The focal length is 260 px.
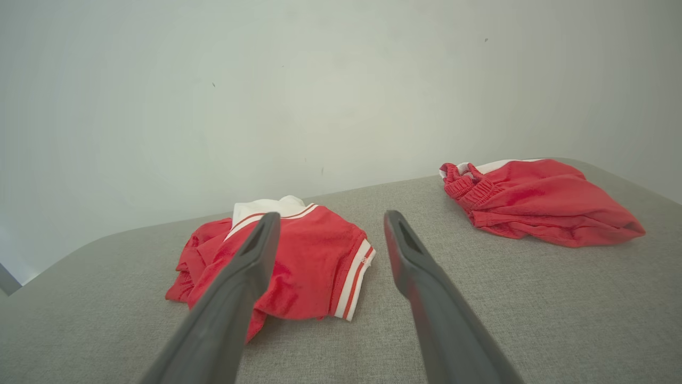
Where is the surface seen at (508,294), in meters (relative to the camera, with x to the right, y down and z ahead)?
(0.143, 0.072, 0.218)

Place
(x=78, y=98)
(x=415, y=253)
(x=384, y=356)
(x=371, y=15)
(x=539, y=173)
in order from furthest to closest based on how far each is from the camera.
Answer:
(x=78, y=98), (x=371, y=15), (x=539, y=173), (x=384, y=356), (x=415, y=253)

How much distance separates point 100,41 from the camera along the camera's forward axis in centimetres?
55.3

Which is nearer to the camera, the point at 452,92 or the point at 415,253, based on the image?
the point at 415,253

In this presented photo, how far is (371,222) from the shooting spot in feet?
1.162

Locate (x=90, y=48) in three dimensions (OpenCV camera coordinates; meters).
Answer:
(-0.570, -0.368, 0.560)

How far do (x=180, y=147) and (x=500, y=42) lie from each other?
74.4 cm

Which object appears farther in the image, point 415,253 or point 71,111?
point 71,111

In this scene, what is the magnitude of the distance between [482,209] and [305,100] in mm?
442

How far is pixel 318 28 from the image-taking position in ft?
1.685

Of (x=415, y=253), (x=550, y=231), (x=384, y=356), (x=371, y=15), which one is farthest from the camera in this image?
(x=371, y=15)

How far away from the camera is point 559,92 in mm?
520

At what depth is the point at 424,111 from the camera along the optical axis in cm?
56.1

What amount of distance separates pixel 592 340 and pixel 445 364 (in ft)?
0.655

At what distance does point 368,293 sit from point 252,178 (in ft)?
1.666

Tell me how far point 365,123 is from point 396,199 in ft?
0.831

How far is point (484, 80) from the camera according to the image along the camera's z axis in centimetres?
52.5

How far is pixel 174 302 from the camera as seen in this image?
296 mm

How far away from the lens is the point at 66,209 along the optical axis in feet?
2.468

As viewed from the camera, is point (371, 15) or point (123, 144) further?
point (123, 144)

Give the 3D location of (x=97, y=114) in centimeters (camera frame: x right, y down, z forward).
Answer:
(-60.6, -23.8, 62.3)

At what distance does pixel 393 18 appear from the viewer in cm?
49.6

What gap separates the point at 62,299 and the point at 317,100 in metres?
0.556
